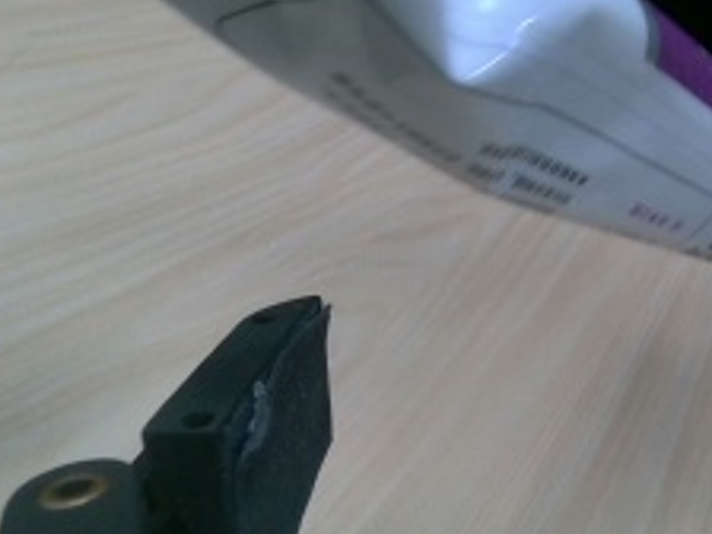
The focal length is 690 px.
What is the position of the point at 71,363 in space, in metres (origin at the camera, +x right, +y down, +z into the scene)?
(-0.078, 0.028, 0.208)

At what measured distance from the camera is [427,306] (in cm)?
27.7

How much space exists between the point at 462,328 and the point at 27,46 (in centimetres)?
21.2

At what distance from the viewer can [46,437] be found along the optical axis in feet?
0.621

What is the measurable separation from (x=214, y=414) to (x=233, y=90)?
292mm

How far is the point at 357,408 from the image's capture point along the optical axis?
8.95 inches

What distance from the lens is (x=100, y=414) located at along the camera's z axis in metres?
0.199

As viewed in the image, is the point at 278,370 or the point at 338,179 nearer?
the point at 278,370

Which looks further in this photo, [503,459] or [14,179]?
[14,179]

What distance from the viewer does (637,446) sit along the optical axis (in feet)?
0.847

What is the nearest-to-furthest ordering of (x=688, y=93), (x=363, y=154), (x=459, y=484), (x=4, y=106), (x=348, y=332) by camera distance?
(x=688, y=93) < (x=459, y=484) < (x=348, y=332) < (x=4, y=106) < (x=363, y=154)

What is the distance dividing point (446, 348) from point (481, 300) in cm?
3.9

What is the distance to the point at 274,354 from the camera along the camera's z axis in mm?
85

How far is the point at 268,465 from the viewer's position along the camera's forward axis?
0.079m

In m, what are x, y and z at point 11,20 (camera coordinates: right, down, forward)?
(-0.141, -0.103, 0.321)

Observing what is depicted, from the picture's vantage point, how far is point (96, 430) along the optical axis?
7.66 inches

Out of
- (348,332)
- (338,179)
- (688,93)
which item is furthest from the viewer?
(338,179)

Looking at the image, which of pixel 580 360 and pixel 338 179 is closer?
pixel 580 360

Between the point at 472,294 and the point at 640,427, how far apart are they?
0.090 m

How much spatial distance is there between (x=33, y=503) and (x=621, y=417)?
244 millimetres

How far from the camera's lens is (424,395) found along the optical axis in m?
0.242

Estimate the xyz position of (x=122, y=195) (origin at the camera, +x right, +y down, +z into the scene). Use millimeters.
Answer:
(-81, -25, 265)

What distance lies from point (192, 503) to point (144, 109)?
0.262 metres
